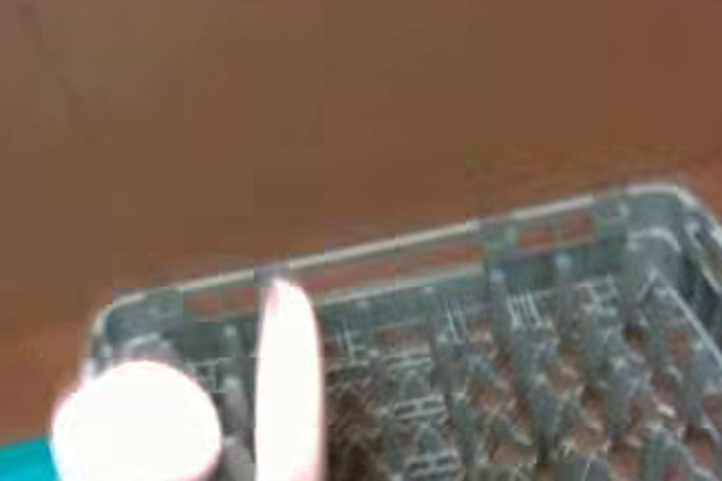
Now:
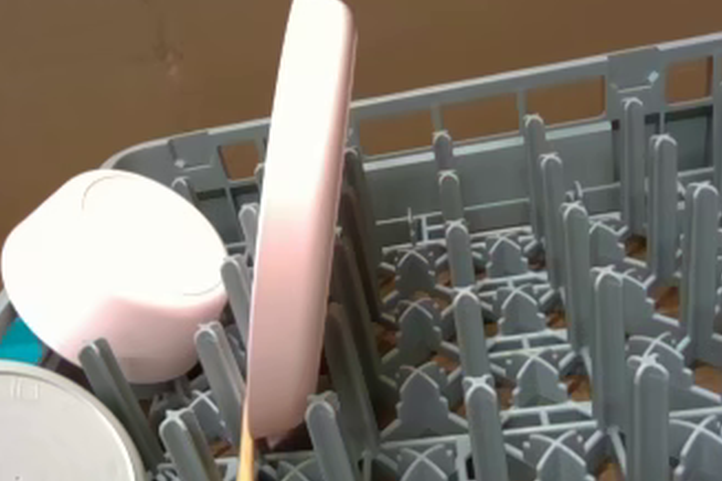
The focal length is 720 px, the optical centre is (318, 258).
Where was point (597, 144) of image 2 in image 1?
[473, 278]
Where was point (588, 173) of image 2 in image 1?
[467, 297]
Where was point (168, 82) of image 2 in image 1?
[121, 212]
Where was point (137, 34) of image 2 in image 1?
[91, 178]
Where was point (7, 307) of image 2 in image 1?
out of view
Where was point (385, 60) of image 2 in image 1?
[303, 185]
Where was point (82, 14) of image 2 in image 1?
[41, 166]
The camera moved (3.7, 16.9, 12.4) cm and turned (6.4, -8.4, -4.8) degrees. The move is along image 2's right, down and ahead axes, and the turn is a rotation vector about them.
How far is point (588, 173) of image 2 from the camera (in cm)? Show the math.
In image 1: (467, 297)
Lens distortion: small
With the camera's turn undone = (467, 297) rotated by (-6.4, 8.4, 4.8) degrees = (577, 400)
Parallax in y = 400 - 173 = 227 px
Pixels from centre = 400 - 258 = 142 px
Depth = (focal length * move down - pixels from centre * move ahead) / parallax = (720 * 16.9 - 142 * 12.4) / 227 = (12168 - 1760.8) / 227 = 10407.2 / 227 = 45.8 cm
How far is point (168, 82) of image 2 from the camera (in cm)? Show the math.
In image 1: (121, 212)
Lens distortion: small
With the camera's turn undone = (121, 212) rotated by (-6.4, 8.4, 4.8) degrees = (232, 281)
Parallax in y = 281 - 82 = 199 px
Pixels from centre = 281 - 258 = 23 px
Depth = (focal length * move down - pixels from centre * move ahead) / parallax = (720 * 16.9 - 23 * 12.4) / 199 = (12168 - 285.2) / 199 = 11882.8 / 199 = 59.7 cm
